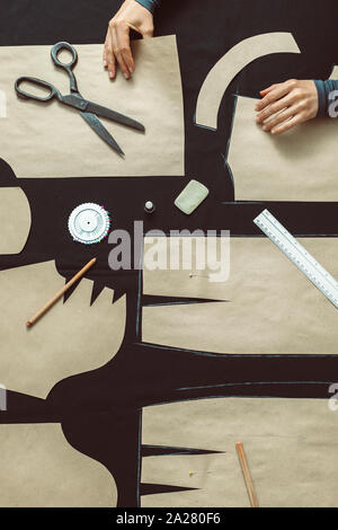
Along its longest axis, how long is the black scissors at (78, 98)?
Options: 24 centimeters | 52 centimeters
24 centimeters
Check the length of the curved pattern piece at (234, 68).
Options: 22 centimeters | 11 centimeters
22 centimeters
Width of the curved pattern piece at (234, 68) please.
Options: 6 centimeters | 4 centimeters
4 centimeters
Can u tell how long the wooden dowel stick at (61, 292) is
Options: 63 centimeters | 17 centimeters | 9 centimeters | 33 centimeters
17 centimeters
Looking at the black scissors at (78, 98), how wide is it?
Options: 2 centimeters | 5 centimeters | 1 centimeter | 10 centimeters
10 centimeters
